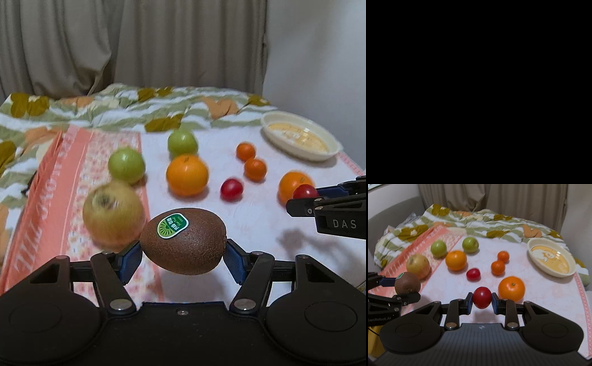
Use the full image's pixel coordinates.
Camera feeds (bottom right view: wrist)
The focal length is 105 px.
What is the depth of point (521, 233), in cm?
76.8
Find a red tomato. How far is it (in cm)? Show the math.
Position in the image: (482, 299)
Endpoints: (482, 286), (482, 309)
Size in pixels = 309 − 286 = 23 px
True size ≈ 3.0 cm
Distance = focal length × true size / size in pixels = 105 × 3.0 / 23 = 13.7 cm
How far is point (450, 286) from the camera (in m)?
0.24
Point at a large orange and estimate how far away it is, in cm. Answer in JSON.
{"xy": [511, 289], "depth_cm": 19.2}
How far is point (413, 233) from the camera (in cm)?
81.9
